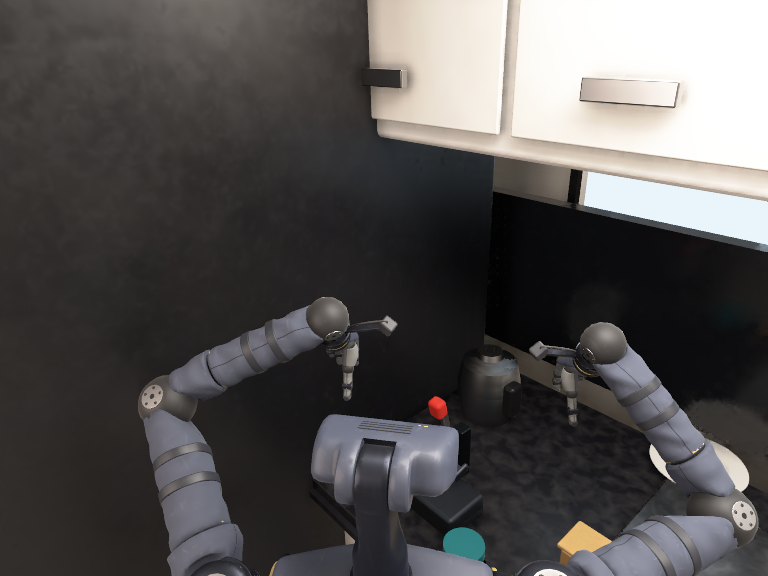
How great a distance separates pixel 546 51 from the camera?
972 mm

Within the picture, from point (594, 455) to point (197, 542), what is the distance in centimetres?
129.8

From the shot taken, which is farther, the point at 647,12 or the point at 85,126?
the point at 85,126

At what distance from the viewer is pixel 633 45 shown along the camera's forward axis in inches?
33.91

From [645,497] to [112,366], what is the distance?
1413 millimetres

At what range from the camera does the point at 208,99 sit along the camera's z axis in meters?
1.085

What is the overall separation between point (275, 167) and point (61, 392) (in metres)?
0.632

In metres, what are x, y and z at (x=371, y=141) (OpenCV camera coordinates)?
(-0.032, -0.373, 1.393)

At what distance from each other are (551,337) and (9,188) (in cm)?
171.3

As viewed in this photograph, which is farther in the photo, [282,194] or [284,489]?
[284,489]

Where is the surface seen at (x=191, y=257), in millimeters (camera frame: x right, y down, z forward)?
(-408, -65, 1161)

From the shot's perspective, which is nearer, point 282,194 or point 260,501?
point 282,194

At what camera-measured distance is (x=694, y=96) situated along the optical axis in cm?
81.9

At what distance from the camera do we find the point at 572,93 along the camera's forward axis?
37.79 inches

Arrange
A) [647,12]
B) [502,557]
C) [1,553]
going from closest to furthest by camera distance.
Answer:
[647,12]
[1,553]
[502,557]

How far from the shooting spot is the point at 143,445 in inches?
48.01

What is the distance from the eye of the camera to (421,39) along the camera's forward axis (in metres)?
1.176

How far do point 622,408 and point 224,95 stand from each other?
71.62 inches

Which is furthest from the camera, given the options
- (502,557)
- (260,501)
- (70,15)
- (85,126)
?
(260,501)

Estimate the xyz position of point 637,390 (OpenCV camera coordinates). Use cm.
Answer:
(40.3, 16.3, 87.0)

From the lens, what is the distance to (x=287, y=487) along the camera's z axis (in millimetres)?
1568

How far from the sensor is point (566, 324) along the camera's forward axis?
6.448 feet

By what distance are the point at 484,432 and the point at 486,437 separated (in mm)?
25
